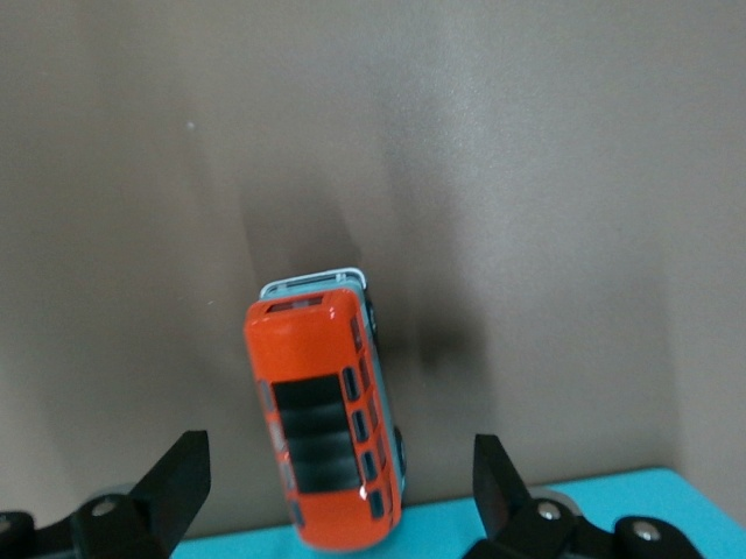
**how much to nudge the hand left or right for the small orange-red plastic bus at column 309, row 328**
Left: 13mm

**To line the tool tip up with the small orange-red plastic bus at column 309, row 328, do you move up or down in the image?**
Up

